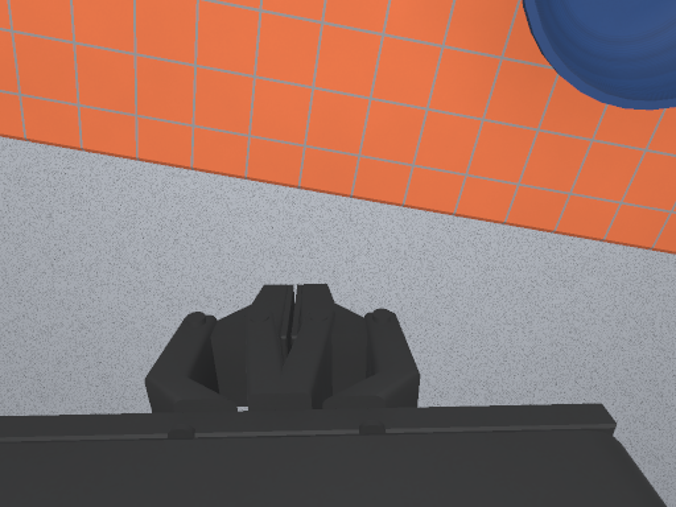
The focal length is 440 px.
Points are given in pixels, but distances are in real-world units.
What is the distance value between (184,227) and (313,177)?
0.765 meters

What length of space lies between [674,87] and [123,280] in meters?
0.995

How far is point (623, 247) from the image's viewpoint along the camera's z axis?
90.2 centimetres

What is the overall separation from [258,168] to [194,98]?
0.038m

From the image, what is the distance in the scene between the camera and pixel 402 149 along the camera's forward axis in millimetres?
193

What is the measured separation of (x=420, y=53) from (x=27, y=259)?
103.3 centimetres

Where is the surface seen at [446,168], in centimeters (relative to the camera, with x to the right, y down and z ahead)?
(4.8, -3.8, 19.6)

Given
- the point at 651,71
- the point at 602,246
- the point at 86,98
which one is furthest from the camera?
the point at 602,246

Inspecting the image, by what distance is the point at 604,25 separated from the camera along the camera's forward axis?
168 millimetres

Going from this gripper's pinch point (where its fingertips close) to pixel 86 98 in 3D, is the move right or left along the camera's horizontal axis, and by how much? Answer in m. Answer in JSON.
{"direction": "left", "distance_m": 0.094}

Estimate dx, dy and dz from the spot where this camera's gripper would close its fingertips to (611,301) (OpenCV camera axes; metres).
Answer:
(0.602, 0.085, 0.826)

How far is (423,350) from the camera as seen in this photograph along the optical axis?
1.020 metres

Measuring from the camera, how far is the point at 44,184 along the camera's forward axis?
0.869 m

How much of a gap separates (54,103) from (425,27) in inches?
6.17

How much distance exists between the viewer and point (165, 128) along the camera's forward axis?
0.191 m

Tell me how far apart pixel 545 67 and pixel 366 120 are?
74 millimetres

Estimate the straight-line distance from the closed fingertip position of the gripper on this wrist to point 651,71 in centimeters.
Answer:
15.8

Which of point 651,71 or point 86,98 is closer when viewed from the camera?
point 651,71

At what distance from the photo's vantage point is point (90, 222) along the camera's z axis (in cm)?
90.1

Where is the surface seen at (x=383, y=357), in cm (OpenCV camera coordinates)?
(1.0, 2.2, 9.3)

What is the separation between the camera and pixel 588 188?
0.199m

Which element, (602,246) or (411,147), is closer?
(411,147)

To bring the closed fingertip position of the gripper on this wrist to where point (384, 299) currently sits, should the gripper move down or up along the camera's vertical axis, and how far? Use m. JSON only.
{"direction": "down", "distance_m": 0.080}

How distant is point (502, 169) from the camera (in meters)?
0.196

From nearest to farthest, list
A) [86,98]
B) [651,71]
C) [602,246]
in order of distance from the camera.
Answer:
1. [651,71]
2. [86,98]
3. [602,246]

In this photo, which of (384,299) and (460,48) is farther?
(384,299)

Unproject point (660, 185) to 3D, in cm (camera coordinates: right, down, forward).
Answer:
(14.4, -3.0, 19.8)
